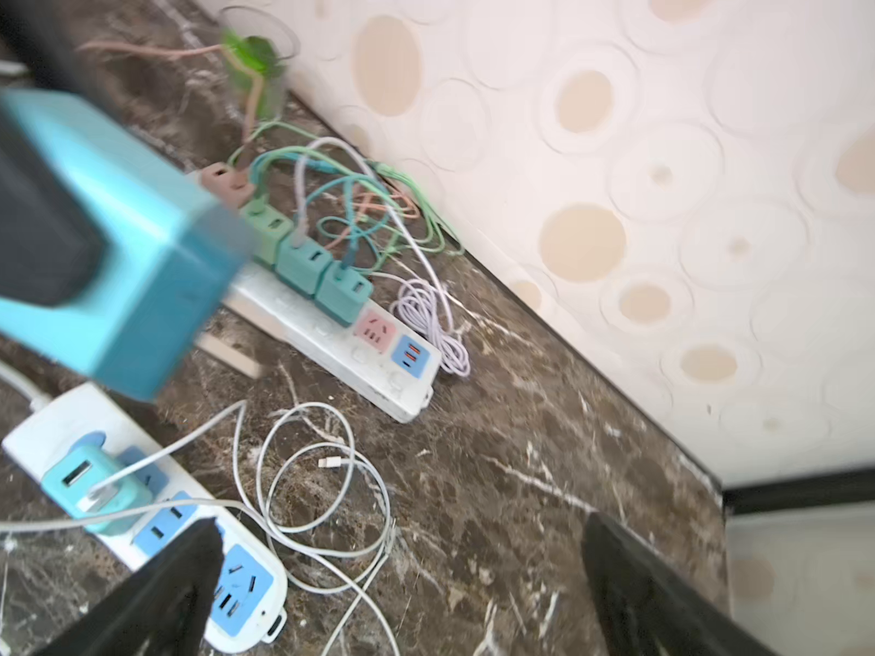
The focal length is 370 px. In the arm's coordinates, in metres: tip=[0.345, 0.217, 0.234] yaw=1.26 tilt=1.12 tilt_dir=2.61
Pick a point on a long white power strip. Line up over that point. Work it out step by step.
Long white power strip: at (83, 417)
Spot straight below the gripper: (278, 573)
Offset right in the picture ≈ -0.136 m
Offset up in the picture ≈ 0.073 m
Picture right, in the arm's axes = (cos(yaw), sin(yaw)) = (cos(1.26), sin(1.26)) = (0.306, 0.952)
Picture up, in the arm's axes = (-sin(yaw), cos(yaw)) = (-0.952, 0.306)
Move = offset right × picture right + offset up × picture up = -0.136 × (0.306, 0.952) + 0.073 × (-0.952, 0.306) = (-0.111, -0.107) m
Goal = tip + move = (0.345, 0.217) + (-0.111, -0.107) = (0.234, 0.110) m
Length of the move = √((-0.111)² + (-0.107)²) = 0.154 m
Lined up before the move (within 0.02 m)? 0.154 ≥ 0.02, so no
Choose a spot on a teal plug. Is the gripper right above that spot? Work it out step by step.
Teal plug: at (342, 294)
Spot straight below the gripper: (278, 573)
Offset right in the picture ≈ 0.010 m
Offset up in the picture ≈ 0.186 m
Picture right, in the arm's axes = (cos(yaw), sin(yaw)) = (cos(1.26), sin(1.26)) = (0.306, 0.952)
Picture up, in the arm's axes = (-sin(yaw), cos(yaw)) = (-0.952, 0.306)
Move = offset right × picture right + offset up × picture up = 0.010 × (0.306, 0.952) + 0.186 × (-0.952, 0.306) = (-0.174, 0.066) m
Goal = tip + move = (0.345, 0.217) + (-0.174, 0.066) = (0.171, 0.283) m
Length of the move = √((-0.174)² + 0.066²) = 0.186 m
Lined up (within 0.02 m)? 0.186 ≥ 0.02, so no
